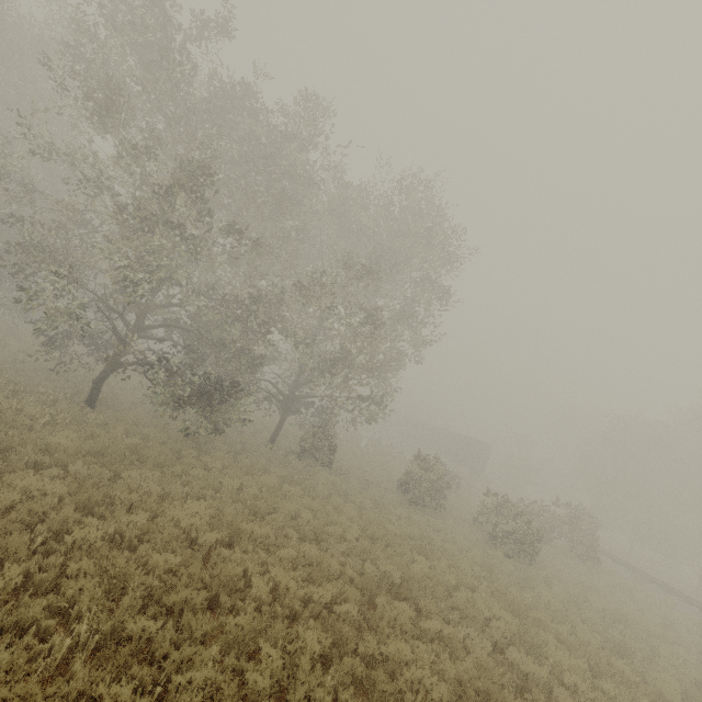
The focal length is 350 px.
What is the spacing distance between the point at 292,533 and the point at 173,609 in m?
5.00

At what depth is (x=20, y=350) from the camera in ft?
66.1

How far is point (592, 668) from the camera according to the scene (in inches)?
374

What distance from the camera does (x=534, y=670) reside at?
7.84m

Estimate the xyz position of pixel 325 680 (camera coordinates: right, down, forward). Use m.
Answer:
(-0.43, 5.46, 5.81)

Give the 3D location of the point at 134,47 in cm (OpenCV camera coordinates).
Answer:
(-848, -1187, 1373)

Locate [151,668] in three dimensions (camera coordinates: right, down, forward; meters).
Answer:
(-2.84, 4.53, 5.01)

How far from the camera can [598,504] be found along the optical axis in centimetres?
3322

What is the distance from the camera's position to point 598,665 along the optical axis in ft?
31.6

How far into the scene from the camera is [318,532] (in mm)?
11531

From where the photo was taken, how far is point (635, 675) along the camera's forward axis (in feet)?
32.2

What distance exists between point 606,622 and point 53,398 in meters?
23.0

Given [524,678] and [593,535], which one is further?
[593,535]

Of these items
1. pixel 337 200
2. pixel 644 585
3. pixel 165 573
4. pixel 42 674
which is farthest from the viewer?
pixel 644 585

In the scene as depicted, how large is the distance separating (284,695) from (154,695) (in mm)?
2085

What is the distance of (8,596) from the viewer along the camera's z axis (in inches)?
197

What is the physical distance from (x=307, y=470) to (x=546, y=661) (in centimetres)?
1198

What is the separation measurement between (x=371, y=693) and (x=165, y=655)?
3423 millimetres

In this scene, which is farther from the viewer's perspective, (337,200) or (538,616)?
(337,200)

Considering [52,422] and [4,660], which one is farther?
[52,422]

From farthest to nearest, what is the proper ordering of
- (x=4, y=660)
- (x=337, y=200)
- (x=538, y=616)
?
(x=337, y=200), (x=538, y=616), (x=4, y=660)
